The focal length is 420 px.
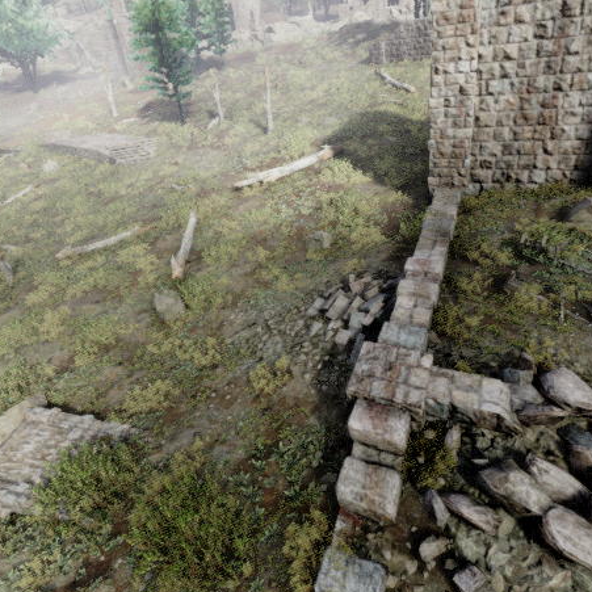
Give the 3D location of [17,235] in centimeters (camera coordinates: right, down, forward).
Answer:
(-1417, -317, 2158)

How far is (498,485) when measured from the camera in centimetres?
583

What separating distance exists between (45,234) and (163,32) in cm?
1802

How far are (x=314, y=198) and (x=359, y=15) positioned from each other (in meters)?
50.9

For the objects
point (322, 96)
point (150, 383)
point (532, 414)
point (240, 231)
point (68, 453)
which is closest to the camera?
point (532, 414)

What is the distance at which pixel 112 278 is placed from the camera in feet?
48.7

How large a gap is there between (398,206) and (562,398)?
33.1ft

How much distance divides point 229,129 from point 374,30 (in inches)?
929

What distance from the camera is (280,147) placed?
70.8ft

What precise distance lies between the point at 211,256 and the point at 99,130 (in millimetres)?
29916

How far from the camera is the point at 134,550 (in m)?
6.76

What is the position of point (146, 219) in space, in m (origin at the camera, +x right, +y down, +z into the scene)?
(-6.48, -3.37, 18.16)

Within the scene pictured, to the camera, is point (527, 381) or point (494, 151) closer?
point (527, 381)

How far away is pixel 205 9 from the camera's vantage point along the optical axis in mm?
40161

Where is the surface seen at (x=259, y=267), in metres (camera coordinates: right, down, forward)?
(-1.23, -1.03, 14.14)

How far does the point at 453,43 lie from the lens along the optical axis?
11724 mm

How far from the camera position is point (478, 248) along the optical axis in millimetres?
11432

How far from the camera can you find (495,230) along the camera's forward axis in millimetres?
11935

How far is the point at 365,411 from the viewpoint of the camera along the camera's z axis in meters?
6.95

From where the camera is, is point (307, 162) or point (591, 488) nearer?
point (591, 488)

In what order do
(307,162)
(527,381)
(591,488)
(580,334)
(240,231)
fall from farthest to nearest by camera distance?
(307,162) > (240,231) > (580,334) > (527,381) > (591,488)

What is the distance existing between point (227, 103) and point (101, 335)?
90.8ft

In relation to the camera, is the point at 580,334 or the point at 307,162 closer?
the point at 580,334
